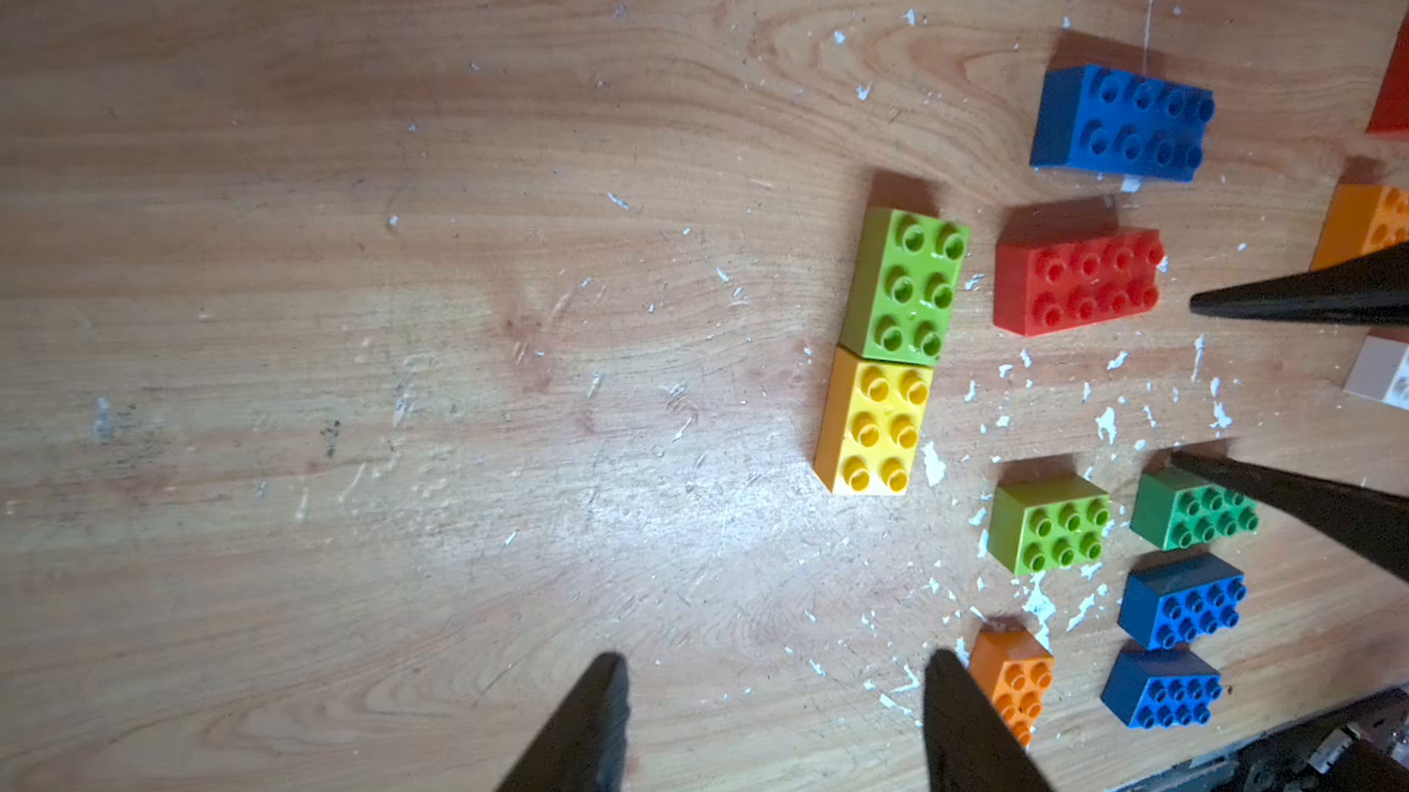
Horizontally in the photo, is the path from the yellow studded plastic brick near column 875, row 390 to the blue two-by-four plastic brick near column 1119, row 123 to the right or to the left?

right

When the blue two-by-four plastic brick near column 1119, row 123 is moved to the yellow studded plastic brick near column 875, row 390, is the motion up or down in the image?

down

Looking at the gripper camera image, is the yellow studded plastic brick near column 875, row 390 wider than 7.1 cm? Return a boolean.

False

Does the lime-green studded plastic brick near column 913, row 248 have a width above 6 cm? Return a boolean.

False

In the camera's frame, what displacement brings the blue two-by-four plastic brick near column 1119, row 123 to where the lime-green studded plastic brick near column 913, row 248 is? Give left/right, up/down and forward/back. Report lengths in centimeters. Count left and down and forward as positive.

[8.0, 4.6, -1.6]

